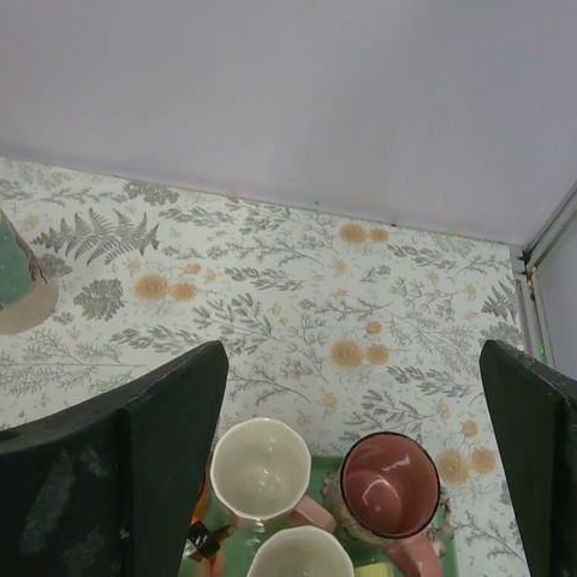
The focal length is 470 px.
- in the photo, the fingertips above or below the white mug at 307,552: above
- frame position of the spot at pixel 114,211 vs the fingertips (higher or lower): higher
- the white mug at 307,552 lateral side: left
